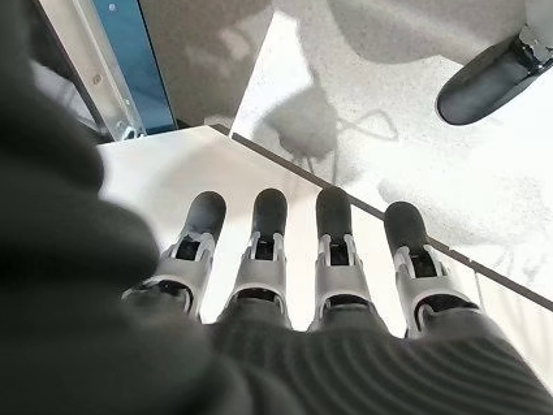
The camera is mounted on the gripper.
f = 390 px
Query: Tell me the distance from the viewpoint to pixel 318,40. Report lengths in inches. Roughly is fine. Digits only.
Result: 21
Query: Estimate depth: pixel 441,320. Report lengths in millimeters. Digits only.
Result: 87
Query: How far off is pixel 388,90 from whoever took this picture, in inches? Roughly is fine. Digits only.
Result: 20
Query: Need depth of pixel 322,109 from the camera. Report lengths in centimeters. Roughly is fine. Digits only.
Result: 55
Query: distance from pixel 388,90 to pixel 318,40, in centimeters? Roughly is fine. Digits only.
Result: 12
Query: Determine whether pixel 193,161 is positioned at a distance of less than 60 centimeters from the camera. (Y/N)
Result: Y
